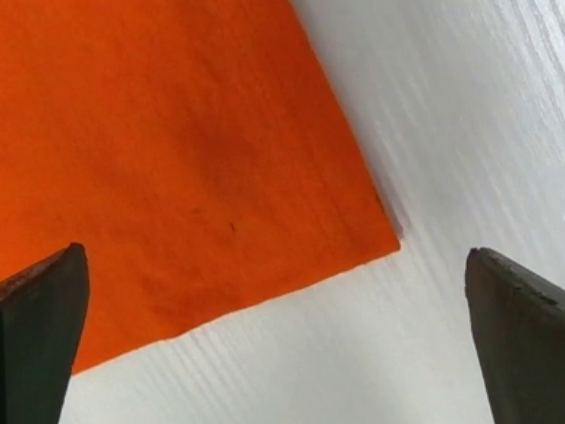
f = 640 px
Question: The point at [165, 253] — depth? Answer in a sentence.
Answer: The camera sees the point at [165, 253] at a depth of 22.2 centimetres.

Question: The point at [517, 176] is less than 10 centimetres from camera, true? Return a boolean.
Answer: False

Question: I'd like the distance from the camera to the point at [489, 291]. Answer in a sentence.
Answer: The picture puts the point at [489, 291] at a depth of 13.1 centimetres.

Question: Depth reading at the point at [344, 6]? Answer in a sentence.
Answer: The range from the camera to the point at [344, 6] is 18.2 centimetres.

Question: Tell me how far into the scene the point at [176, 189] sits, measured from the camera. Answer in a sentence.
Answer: Relative to the camera, the point at [176, 189] sits at a depth of 21.4 centimetres.

